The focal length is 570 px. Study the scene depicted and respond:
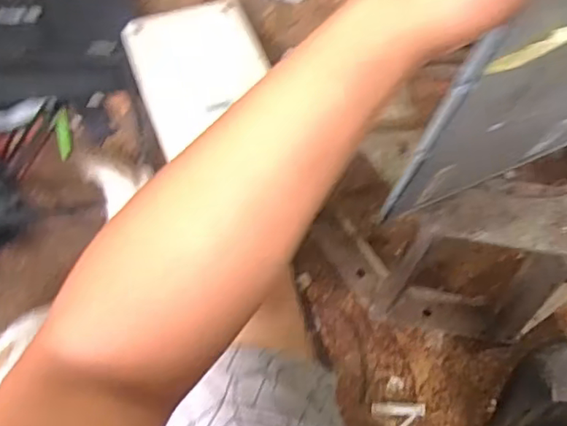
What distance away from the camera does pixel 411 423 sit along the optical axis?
0.876 meters

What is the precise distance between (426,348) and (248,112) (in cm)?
74.2

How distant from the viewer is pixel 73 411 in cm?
23.0

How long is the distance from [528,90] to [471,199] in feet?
0.735

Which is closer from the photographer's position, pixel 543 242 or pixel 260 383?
pixel 260 383

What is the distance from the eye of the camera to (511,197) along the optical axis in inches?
23.86

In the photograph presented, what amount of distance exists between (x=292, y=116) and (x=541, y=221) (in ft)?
1.437

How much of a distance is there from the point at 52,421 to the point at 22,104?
2.842 ft

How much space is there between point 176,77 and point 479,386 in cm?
69.6

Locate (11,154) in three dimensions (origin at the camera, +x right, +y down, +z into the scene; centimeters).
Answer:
(-44.9, -9.9, 97.1)

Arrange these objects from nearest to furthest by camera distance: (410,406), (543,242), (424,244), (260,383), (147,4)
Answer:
(260,383), (543,242), (424,244), (410,406), (147,4)

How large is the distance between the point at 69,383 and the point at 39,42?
2.946 feet

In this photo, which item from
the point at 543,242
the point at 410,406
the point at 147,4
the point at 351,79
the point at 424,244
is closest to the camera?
the point at 351,79

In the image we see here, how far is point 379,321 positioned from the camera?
0.907 metres

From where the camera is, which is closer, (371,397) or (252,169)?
(252,169)

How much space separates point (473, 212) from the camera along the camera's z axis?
59.8 centimetres

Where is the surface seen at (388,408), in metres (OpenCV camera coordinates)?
(0.161, 0.294, 0.881)

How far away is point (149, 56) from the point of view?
0.965m

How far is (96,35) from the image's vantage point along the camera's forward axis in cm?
103.4

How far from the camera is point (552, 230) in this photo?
0.584 metres

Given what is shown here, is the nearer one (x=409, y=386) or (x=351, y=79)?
(x=351, y=79)

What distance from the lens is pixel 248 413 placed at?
42.7cm

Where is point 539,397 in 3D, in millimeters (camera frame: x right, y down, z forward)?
(367, 262, 820)
